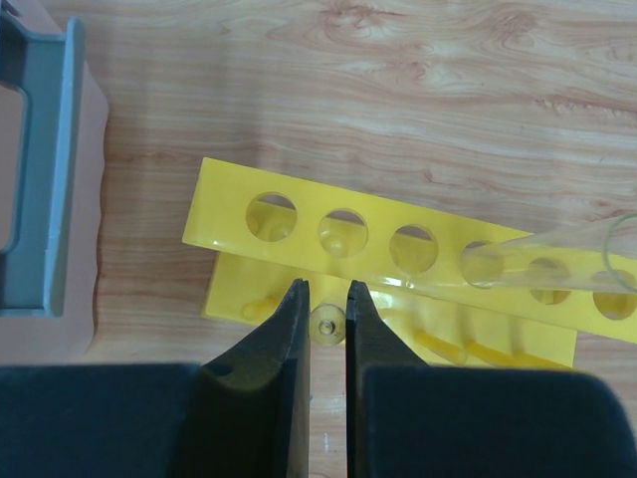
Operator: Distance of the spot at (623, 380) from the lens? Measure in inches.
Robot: about 10.6 in
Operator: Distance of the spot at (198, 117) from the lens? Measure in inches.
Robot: about 11.2 in
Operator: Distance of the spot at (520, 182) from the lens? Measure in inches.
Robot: about 11.1 in
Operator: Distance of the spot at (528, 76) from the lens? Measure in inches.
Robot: about 11.5 in
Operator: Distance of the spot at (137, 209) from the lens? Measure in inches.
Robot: about 10.9 in
